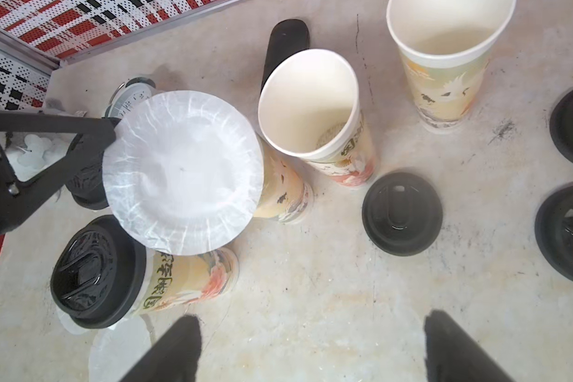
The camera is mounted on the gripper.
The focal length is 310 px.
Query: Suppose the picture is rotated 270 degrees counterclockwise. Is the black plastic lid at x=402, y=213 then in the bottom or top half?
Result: bottom
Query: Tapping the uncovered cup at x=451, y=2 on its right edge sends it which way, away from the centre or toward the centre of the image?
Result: toward the centre
